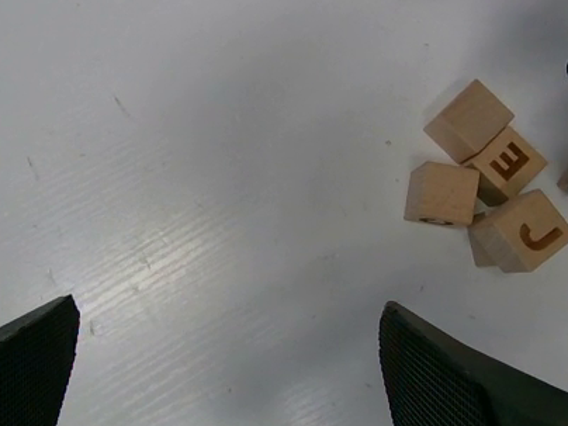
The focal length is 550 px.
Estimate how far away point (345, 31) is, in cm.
33.0
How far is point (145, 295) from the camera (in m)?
0.321
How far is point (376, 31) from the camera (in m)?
0.330
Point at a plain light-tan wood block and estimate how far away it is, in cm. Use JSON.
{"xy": [471, 120], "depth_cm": 29.6}
